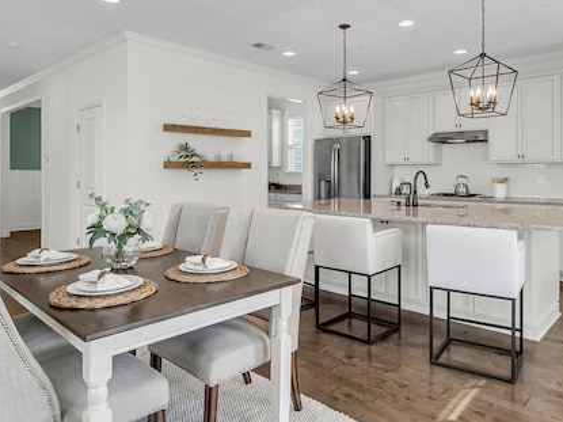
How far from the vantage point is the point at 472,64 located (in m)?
5.38

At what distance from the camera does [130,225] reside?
2014mm

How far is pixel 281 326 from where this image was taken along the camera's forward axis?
1.91 metres

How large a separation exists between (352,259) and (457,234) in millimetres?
799

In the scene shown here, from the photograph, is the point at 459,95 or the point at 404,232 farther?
the point at 459,95

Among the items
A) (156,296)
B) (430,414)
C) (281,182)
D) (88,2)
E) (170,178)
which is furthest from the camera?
(281,182)

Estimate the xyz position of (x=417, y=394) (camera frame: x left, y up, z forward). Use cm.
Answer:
(-74, -99, 241)

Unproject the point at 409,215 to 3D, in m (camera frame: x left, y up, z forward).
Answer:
(-0.96, -0.03, 3.33)

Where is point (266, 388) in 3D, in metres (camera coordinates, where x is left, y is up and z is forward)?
(0.08, -0.98, 2.51)

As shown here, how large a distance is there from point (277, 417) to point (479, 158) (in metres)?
5.01

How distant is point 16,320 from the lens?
2.21m

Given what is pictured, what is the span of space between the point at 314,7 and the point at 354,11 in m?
0.36

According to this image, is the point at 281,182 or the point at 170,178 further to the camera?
the point at 281,182

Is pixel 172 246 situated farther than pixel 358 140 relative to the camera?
No

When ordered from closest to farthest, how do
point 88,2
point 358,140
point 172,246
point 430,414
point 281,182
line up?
1. point 430,414
2. point 172,246
3. point 88,2
4. point 358,140
5. point 281,182

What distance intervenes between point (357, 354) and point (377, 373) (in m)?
0.29

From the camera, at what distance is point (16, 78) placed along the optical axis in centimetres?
675

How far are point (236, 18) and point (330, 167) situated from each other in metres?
2.90

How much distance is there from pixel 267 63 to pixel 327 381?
4.13 meters

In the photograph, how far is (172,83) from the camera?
4939 mm

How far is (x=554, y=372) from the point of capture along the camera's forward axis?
8.53ft

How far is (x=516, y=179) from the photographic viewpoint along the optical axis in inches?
218

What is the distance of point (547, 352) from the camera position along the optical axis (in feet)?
9.46
